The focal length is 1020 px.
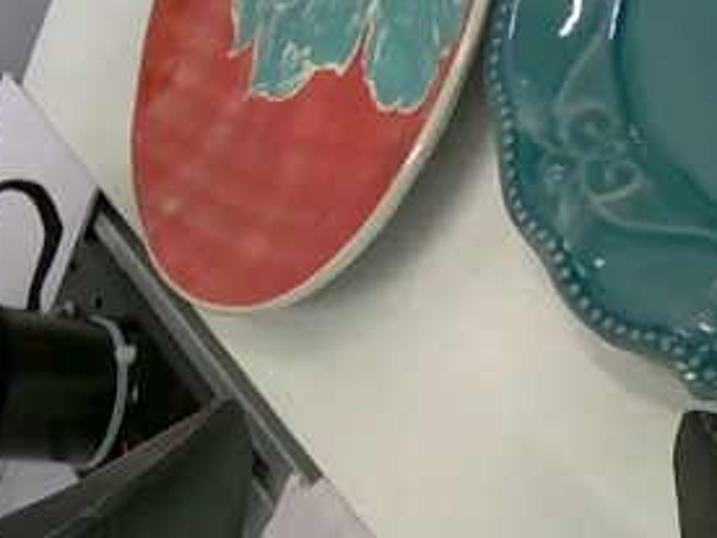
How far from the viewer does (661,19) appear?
24.9 centimetres

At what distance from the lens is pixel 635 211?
0.233 meters

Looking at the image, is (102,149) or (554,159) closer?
(554,159)

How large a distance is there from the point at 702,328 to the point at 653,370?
0.130 ft

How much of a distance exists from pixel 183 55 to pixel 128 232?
4.19 inches

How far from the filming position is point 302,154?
36.9 cm

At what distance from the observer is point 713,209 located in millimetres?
222

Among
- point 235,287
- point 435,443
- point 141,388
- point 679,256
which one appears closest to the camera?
point 679,256

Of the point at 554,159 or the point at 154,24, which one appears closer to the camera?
the point at 554,159

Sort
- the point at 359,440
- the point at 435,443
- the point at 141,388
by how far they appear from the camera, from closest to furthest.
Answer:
the point at 435,443 → the point at 359,440 → the point at 141,388

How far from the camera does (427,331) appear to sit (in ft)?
1.023

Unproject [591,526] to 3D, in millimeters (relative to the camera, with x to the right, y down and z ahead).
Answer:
(58, 65, 247)

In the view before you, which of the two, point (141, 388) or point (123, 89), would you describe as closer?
point (141, 388)

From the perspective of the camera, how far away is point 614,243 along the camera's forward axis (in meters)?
0.232

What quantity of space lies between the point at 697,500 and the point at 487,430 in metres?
0.151

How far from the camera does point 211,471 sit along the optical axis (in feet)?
0.449

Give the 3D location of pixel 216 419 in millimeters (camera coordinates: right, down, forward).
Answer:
(-19, 21, 143)

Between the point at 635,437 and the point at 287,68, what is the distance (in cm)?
20.9

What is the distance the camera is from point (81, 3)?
60.6 centimetres

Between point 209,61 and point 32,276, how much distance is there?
0.635 feet

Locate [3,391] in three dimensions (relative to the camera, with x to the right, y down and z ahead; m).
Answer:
(-0.132, 0.047, 0.403)

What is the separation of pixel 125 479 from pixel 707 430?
7.4cm

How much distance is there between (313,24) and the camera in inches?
15.04
